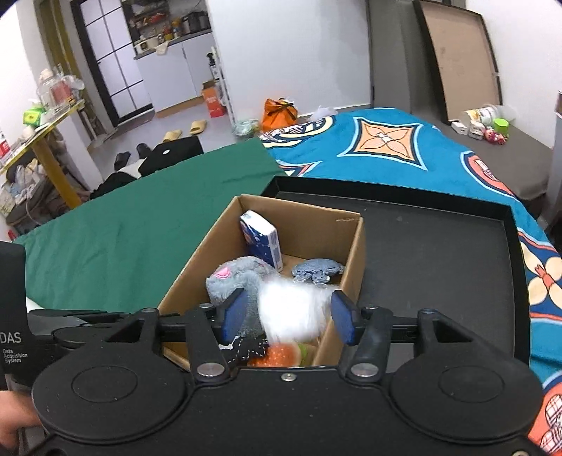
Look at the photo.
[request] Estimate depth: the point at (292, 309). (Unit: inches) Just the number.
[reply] 9.8
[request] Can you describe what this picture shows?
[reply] A black gripper is held over an open cardboard box of assorted items on a table, with a room in the background.
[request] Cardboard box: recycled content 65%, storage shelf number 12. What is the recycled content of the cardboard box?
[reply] 65%
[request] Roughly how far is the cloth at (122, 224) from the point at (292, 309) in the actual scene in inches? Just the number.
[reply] 18.1
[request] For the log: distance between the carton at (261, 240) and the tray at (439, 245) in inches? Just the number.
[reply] 9.6
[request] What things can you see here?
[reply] Black gripper, cardboard box with items, green cloth, blue patterned cloth, black surface, orange bag
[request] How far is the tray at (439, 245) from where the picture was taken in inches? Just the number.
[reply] 12.8
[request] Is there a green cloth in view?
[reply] Yes, there is.
